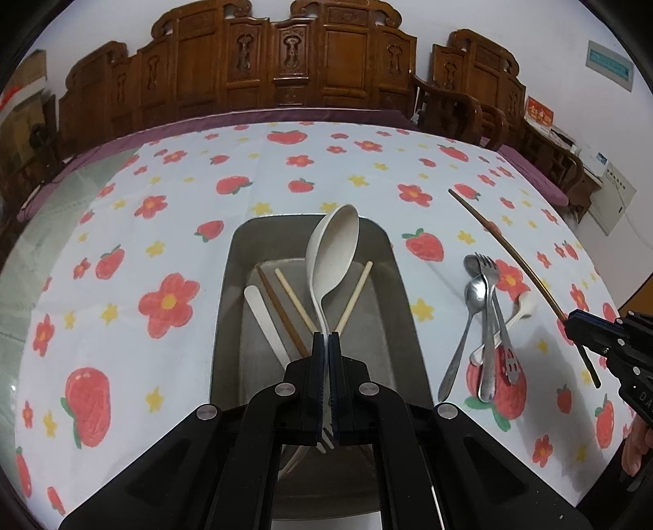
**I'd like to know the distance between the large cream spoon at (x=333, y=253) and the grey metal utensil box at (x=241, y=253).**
8.1cm

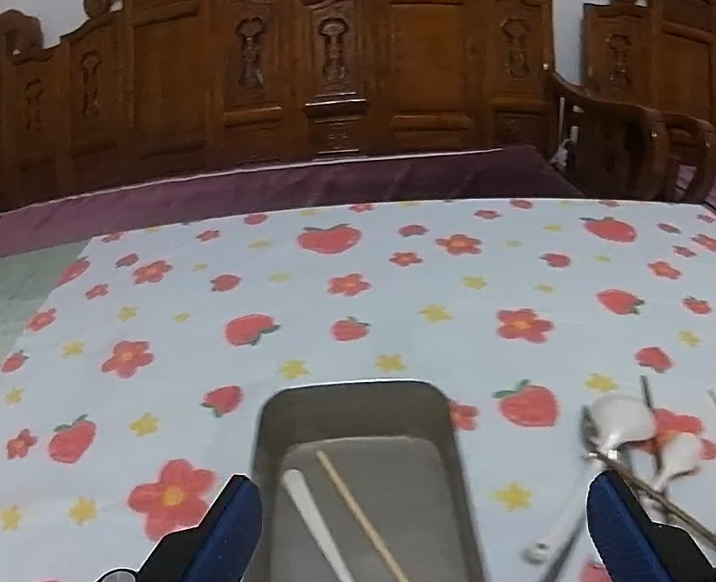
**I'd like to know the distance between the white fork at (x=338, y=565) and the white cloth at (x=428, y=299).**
29.7cm

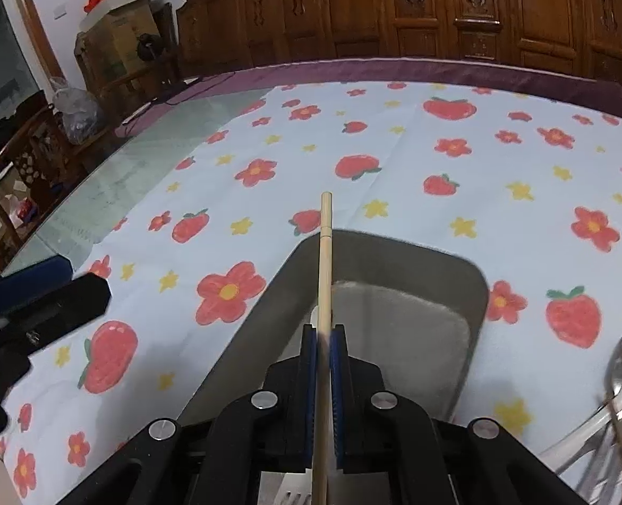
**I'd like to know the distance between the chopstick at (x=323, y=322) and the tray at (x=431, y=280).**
10.5cm

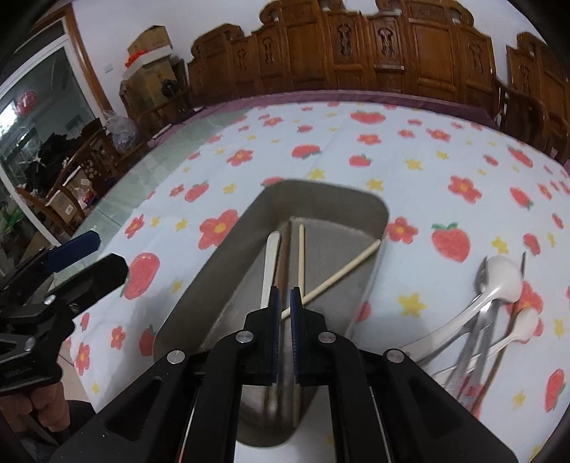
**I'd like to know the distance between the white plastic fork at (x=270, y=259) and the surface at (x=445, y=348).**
18.4cm

